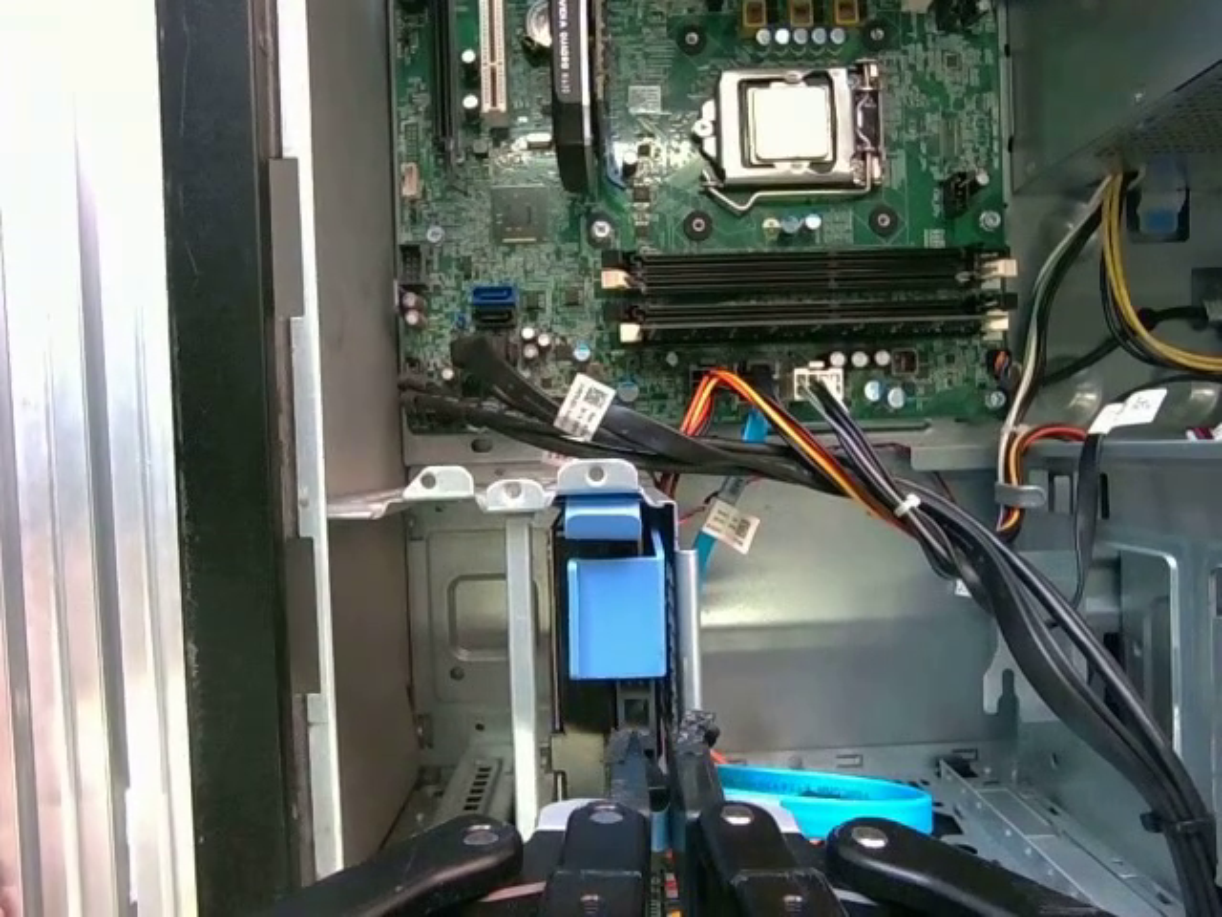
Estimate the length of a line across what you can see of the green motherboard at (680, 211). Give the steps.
Physical size ≈ 24.4 cm
Opposite edges: (400, 211), (1003, 211)
Apparent size = 1003 - 400 = 603 px
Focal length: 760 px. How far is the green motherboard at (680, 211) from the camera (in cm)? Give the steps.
Distance from the camera = focal length * physical size / apparent size = 760 * 24.4 / 603 = 30.8 cm
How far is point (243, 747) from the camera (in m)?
0.146
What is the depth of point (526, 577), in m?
0.166
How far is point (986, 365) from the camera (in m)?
0.306
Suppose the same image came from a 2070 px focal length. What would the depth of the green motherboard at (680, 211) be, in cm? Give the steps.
Distance from the camera = focal length * physical size / apparent size = 2070 * 24.4 / 603 = 83.8 cm
